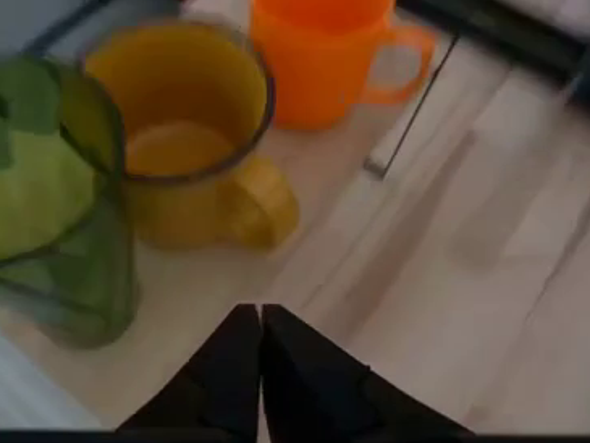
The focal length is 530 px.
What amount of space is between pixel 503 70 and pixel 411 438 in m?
0.668

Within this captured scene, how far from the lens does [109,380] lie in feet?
0.933

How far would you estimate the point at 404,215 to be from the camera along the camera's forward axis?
541 mm

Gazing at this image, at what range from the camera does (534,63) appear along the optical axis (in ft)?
2.152

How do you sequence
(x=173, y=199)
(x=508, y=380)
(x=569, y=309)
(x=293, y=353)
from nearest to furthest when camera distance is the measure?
(x=293, y=353) < (x=173, y=199) < (x=508, y=380) < (x=569, y=309)

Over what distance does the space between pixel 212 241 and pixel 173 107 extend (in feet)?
0.304

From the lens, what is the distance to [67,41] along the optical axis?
5.412 feet

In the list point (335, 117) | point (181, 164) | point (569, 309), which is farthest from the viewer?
point (569, 309)

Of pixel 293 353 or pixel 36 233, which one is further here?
pixel 36 233

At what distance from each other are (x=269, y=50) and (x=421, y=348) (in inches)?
11.54

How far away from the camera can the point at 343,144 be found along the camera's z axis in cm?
38.6

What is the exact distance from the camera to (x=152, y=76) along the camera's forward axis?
31.3cm

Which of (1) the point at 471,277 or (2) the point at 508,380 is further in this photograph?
(1) the point at 471,277

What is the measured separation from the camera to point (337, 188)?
0.368 metres

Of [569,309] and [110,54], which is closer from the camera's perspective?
[110,54]

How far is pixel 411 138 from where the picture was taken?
589mm

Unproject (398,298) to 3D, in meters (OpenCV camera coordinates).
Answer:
(0.093, 0.071, 0.497)

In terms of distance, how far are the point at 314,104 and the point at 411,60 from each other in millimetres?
117

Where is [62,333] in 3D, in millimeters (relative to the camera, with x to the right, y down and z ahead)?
(-129, 62, 273)

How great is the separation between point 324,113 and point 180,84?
0.333 feet

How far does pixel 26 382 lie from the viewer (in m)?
0.277

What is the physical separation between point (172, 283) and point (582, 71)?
21.28 inches

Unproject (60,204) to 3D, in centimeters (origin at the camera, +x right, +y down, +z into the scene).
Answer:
(-11.1, -0.8, 23.5)
